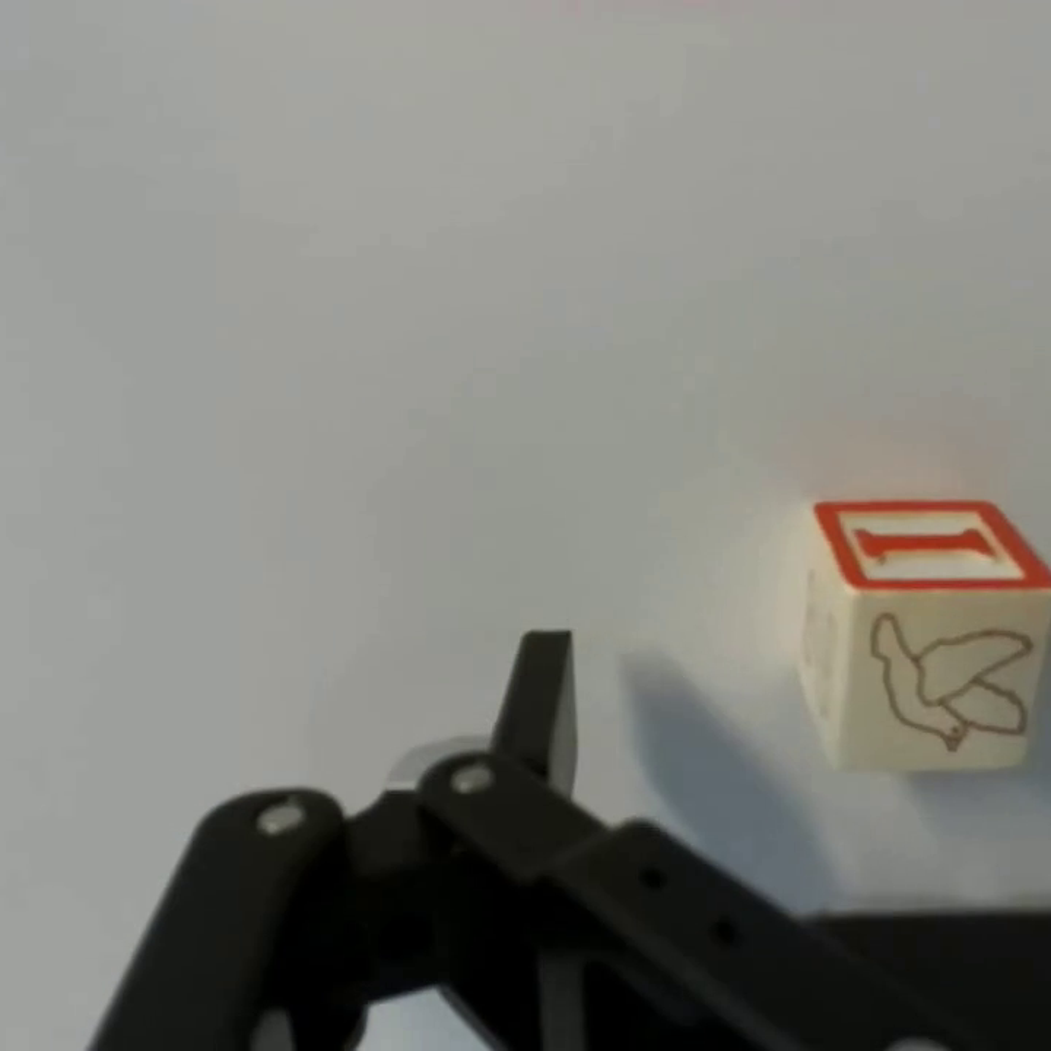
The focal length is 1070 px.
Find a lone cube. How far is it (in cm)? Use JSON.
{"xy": [945, 673], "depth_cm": 14.4}
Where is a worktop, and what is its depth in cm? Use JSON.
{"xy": [165, 365], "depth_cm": 15.0}
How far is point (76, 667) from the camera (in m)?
0.170
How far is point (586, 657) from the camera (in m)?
0.176
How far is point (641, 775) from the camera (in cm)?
18.7
